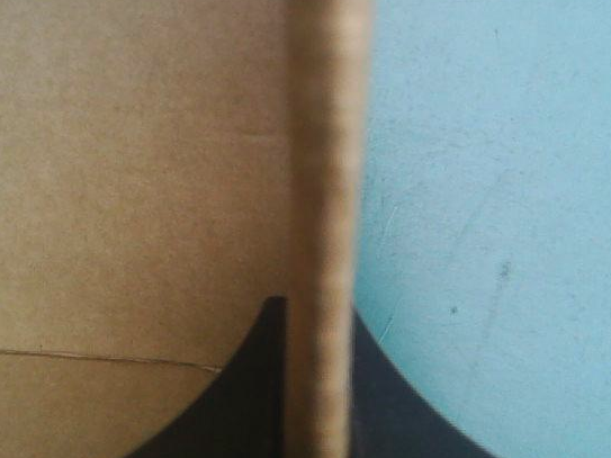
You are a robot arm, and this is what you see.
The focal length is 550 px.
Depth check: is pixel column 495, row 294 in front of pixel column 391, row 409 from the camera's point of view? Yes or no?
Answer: No.
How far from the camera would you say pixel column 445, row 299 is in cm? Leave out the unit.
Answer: 33.1
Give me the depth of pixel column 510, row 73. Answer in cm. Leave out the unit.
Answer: 33.6
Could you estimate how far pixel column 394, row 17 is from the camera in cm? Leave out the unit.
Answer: 34.2
